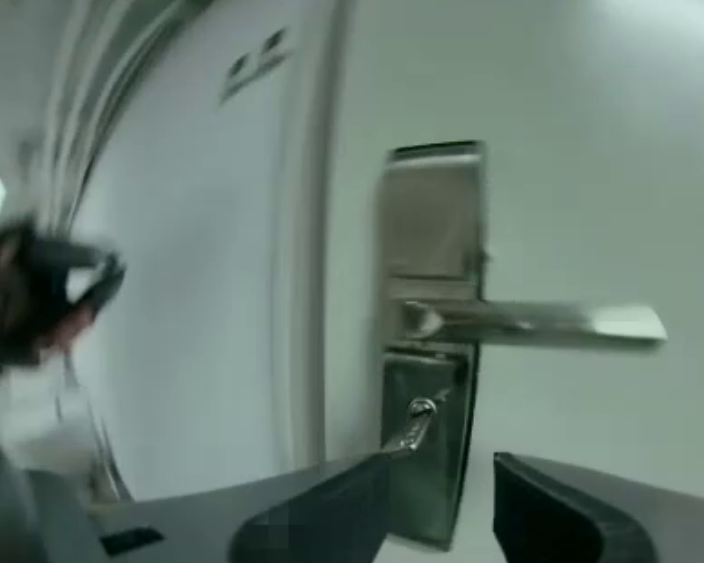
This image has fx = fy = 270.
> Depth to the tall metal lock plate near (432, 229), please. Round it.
18cm.
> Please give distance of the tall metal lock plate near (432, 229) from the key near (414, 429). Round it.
14cm.
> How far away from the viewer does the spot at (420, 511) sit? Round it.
17cm.
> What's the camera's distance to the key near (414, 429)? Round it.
17cm.
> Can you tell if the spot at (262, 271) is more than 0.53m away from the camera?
No.
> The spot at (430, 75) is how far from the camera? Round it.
20cm.
